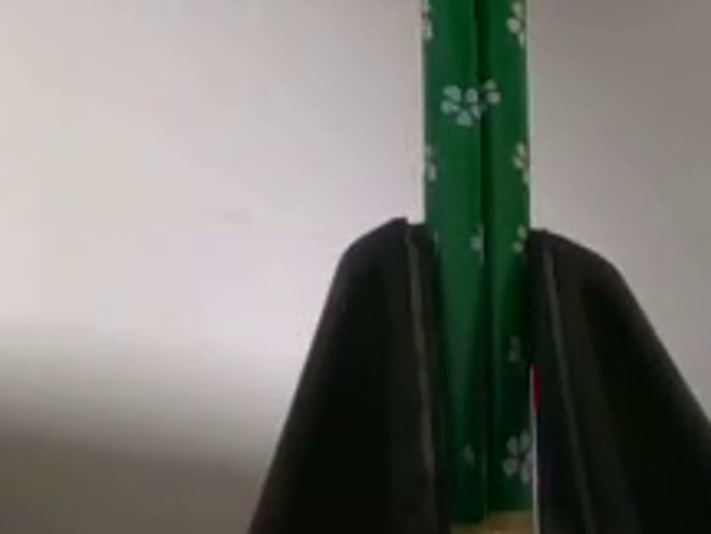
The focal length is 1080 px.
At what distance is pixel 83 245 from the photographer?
0.244 m

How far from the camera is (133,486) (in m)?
0.263

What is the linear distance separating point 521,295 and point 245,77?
11.9 cm

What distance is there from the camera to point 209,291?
244 mm

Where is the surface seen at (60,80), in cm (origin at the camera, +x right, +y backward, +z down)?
(-6.2, -23.2, -3.9)

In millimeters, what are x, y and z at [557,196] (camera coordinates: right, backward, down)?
(43, -225, -15)

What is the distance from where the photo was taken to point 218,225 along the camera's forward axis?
0.782 feet

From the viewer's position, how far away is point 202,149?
0.233m

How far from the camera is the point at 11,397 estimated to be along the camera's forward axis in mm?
258

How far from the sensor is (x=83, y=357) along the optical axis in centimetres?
25.3

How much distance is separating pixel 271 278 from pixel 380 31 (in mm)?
59

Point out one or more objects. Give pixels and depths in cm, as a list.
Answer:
- chopsticks (472, 100): 12.5 cm

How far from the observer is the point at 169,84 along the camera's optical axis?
0.752 feet
